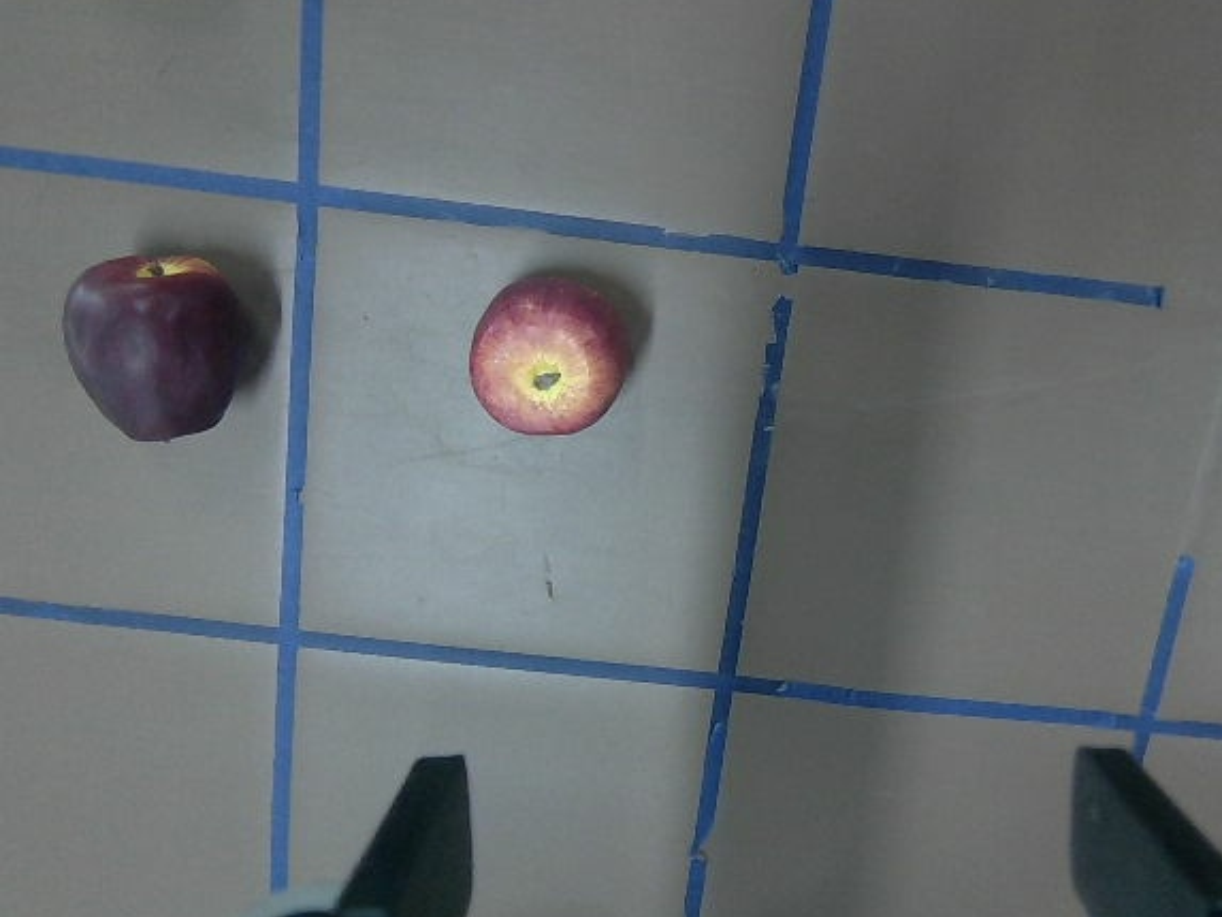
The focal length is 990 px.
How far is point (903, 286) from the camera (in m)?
0.503
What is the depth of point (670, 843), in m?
0.574
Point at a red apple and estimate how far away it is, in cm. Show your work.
Location: (553, 350)
Edges: (512, 431), (585, 284)
Size in pixels = √((585 − 512)² + (431 − 284)²) = 164 px
Physical size ≈ 7.6 cm
Distance = focal length × physical size / size in pixels = 990 × 7.6 / 164 = 45.9 cm
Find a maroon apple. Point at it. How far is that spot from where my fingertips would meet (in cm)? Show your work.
Where the fingertips would meet: pixel (764, 772), depth ≈ 16.0 cm
Maroon apple: pixel (150, 342), depth ≈ 43.8 cm
Forward = object depth − fingertip depth = 43.8 − 16.0 = 27.8 cm
Right of the fingertips ≈ -25.1 cm
Down from the fingertips ≈ -9.1 cm
Straight-line distance = √(forward² + right² + down²) = √(27.8² + (-25.1)² + (-9.1)²) = 38.5 cm
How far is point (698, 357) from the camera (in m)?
0.510
